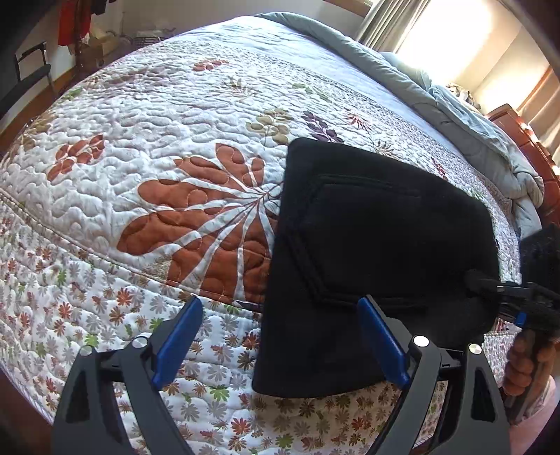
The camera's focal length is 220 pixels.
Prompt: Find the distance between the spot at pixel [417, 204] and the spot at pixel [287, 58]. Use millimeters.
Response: It comes to 643mm.

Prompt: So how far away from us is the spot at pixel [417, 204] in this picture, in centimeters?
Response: I'd estimate 15.7cm.

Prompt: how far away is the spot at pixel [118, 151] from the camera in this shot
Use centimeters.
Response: Roughly 16.1cm from the viewpoint.

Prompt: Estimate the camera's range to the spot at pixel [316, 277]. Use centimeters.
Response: Approximately 13.5cm.

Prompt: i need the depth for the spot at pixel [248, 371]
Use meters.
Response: About 0.132m from the camera.

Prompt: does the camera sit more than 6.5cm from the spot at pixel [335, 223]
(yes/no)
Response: yes

